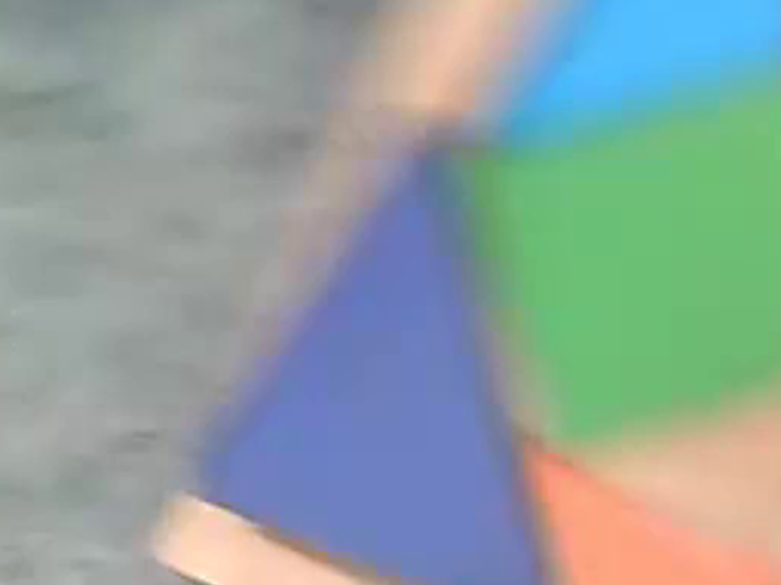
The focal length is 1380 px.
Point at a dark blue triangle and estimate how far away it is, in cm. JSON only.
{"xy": [369, 445], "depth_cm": 15.8}
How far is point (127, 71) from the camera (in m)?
0.146
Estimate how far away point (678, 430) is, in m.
0.153
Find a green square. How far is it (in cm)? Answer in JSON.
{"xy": [669, 271], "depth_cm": 14.2}
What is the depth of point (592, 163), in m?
0.138
